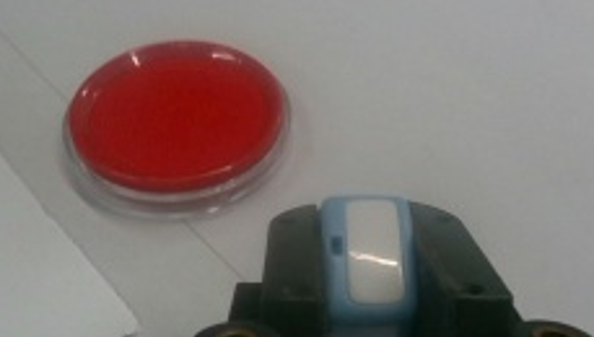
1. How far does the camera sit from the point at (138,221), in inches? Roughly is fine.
I'd estimate 7 inches.
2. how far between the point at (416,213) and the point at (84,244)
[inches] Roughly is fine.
About 5 inches.
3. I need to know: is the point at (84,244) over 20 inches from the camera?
No
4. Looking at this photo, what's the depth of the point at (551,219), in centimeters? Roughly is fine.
I'd say 19 centimeters.
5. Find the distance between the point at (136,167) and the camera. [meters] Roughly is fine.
About 0.19 meters.
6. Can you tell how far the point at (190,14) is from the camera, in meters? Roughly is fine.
About 0.27 meters from the camera.
